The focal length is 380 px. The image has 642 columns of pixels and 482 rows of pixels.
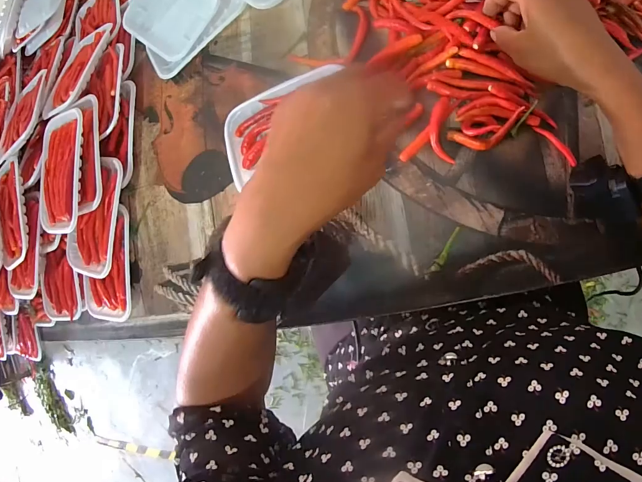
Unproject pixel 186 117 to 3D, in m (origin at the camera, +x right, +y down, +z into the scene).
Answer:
(-0.153, -0.131, 0.387)

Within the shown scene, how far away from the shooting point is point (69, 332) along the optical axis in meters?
0.476

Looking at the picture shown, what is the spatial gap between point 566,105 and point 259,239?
27.8 cm

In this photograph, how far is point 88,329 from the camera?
1.493 feet

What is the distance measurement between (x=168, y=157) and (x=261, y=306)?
0.245 metres

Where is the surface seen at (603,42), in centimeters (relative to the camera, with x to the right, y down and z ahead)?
(17.2, -13.0, 16.9)

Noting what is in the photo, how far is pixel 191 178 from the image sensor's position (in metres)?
0.386

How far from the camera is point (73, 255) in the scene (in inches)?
15.95

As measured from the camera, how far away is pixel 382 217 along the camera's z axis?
32.6 centimetres

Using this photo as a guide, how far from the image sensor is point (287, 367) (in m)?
1.118

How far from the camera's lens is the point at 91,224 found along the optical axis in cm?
39.7

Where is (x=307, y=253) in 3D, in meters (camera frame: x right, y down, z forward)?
(-0.009, 0.008, 0.264)

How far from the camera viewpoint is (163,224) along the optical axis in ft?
1.316

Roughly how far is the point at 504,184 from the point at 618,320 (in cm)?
91.9

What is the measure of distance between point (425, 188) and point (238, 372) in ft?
0.687

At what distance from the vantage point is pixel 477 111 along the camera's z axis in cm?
28.8
